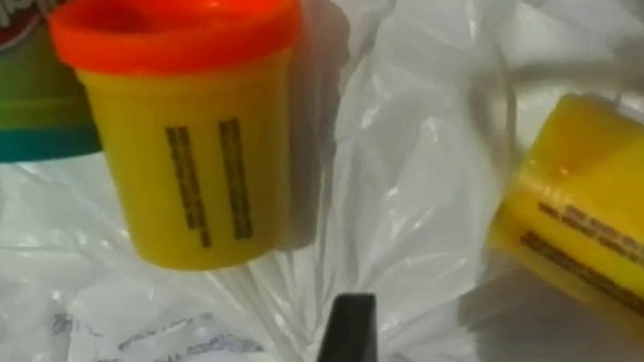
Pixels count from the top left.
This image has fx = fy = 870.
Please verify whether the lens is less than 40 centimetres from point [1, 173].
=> Yep.
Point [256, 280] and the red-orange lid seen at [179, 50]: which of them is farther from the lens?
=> Point [256, 280].
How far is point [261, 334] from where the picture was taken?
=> Approx. 23.5 centimetres.
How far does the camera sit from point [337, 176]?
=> Approx. 22.0 centimetres.
